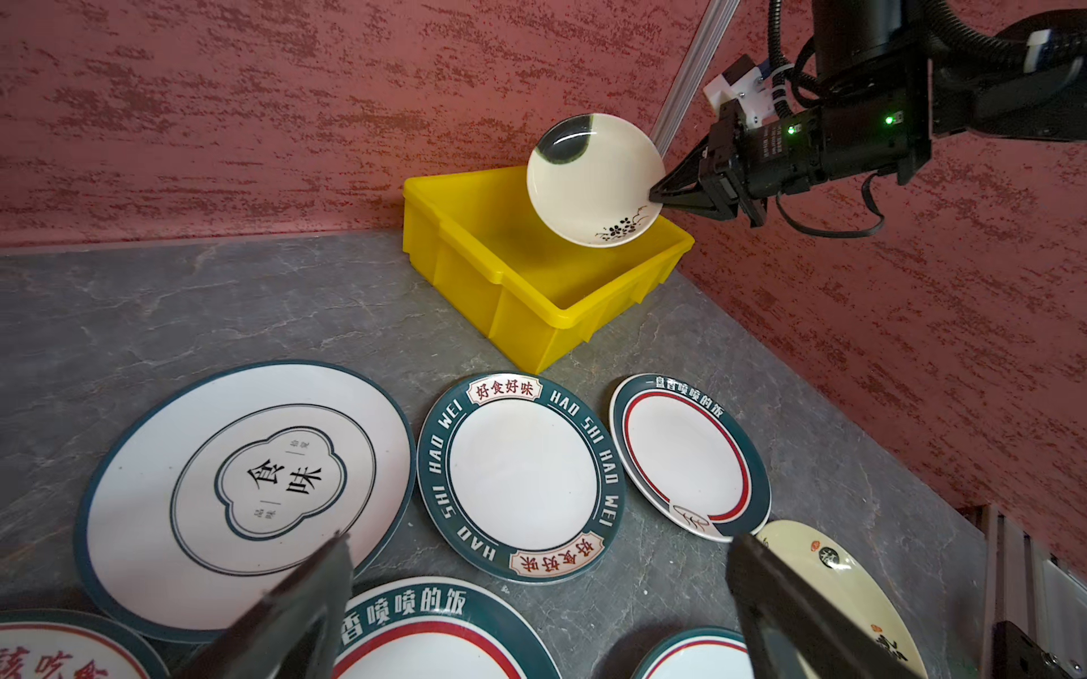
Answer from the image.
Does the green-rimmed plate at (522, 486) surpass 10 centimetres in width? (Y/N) Y.
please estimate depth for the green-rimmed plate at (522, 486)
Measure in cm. Approx. 32.2 centimetres.
